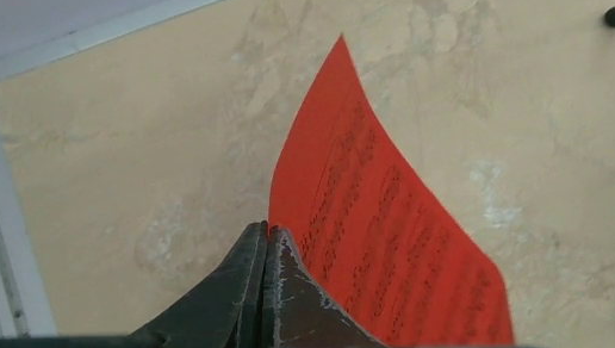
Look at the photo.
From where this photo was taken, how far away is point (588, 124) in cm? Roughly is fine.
45cm
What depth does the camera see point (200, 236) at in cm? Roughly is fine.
40cm
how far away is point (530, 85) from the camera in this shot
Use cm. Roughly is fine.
46cm
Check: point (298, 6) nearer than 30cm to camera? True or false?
False
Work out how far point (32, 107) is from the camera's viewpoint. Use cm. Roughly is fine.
42cm
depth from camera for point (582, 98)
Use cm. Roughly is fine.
46cm
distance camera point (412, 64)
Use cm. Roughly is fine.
46cm
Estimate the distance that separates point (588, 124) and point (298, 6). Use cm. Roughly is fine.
28cm
